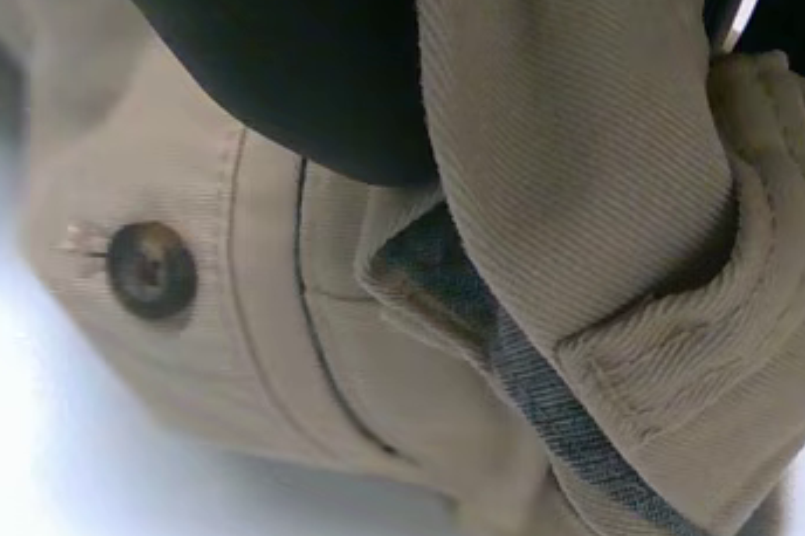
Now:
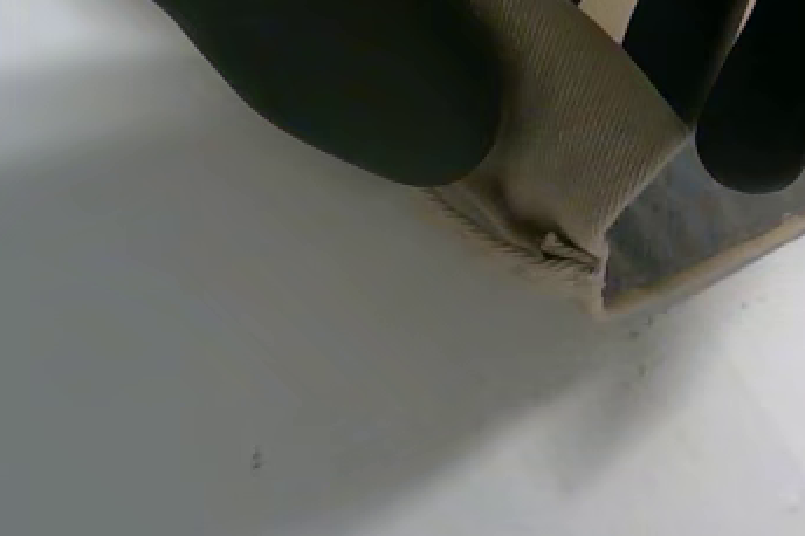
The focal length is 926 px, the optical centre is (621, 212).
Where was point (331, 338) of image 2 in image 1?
out of view
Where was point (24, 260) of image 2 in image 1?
out of view
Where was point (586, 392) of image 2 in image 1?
out of view
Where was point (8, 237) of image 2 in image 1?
out of view
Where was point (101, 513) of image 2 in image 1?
out of view
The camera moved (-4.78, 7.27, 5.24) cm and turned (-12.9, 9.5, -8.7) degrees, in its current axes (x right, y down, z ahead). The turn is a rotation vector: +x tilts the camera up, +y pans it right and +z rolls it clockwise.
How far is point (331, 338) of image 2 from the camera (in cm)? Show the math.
Same point in image 1: out of view, so can't triangulate
Depth: about 13.9 cm
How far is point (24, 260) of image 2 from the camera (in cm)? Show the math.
Same point in image 1: out of view, so can't triangulate
Depth: about 11.8 cm
